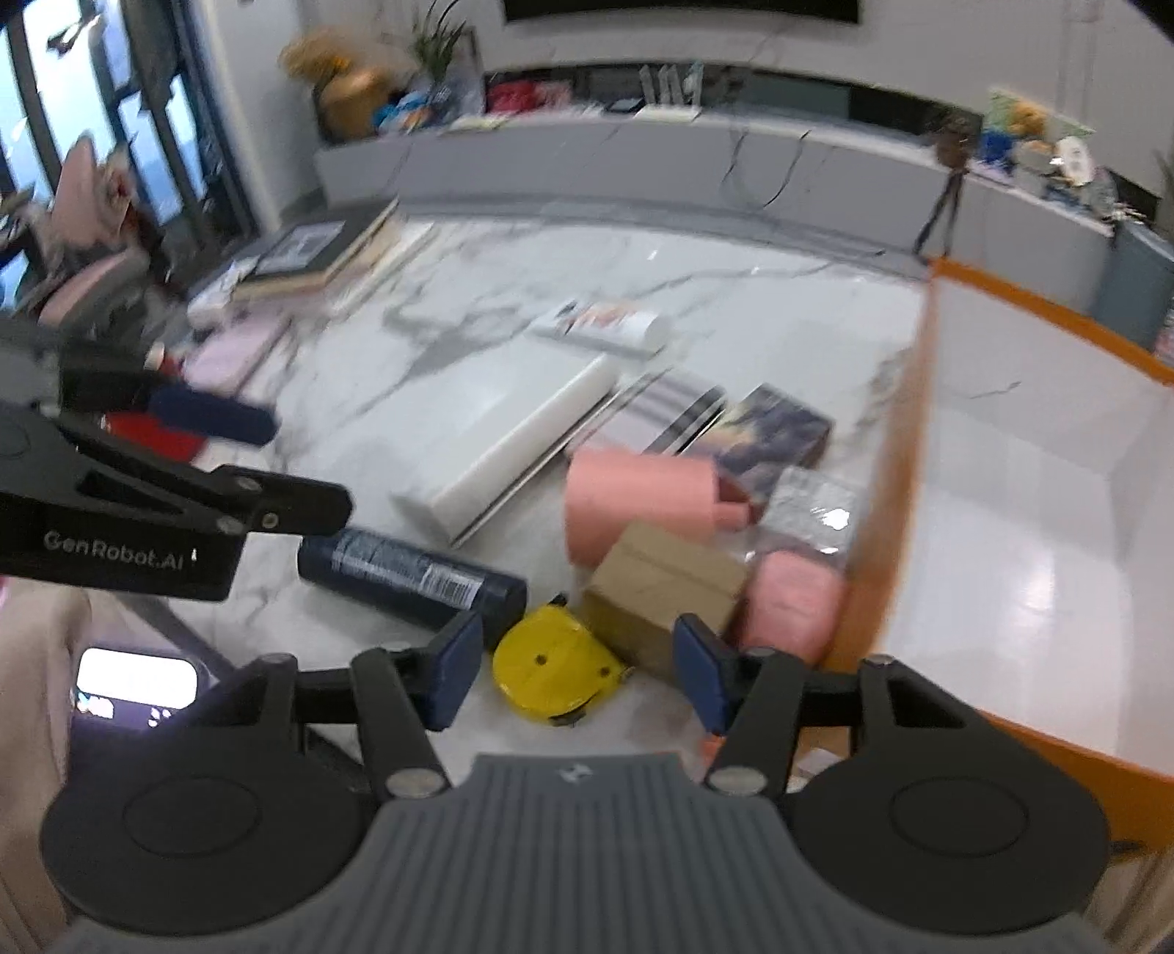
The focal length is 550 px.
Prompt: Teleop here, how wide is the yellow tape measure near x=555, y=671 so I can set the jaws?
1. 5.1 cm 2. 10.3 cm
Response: 1.

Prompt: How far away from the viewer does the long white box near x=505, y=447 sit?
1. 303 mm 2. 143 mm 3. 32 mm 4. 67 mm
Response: 1.

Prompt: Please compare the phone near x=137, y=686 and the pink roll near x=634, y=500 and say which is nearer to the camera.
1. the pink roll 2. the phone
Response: 2.

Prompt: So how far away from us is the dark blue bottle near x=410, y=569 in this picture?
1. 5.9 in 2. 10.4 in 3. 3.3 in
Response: 2.

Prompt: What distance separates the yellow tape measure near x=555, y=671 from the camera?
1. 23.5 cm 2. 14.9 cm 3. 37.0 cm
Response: 1.

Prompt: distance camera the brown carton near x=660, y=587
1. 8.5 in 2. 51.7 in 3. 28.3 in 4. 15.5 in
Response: 1.

